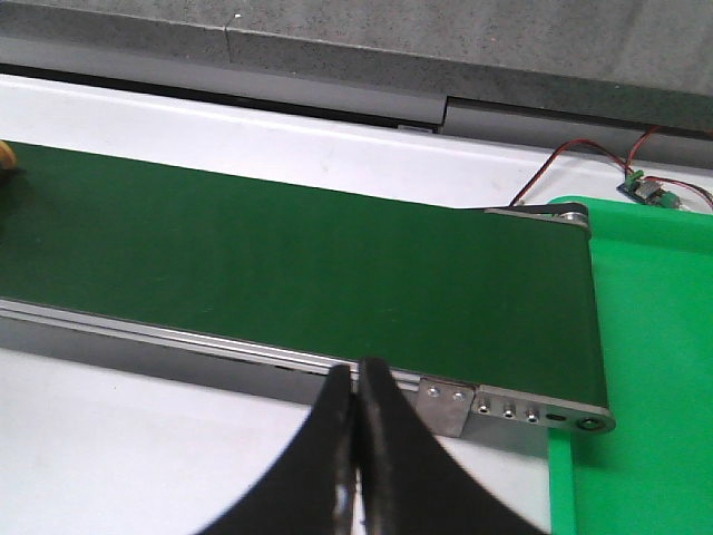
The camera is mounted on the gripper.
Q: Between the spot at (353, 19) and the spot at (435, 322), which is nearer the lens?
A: The spot at (435, 322).
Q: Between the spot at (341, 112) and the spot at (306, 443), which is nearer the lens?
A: The spot at (306, 443).
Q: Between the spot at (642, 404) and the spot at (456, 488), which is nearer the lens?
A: The spot at (456, 488).
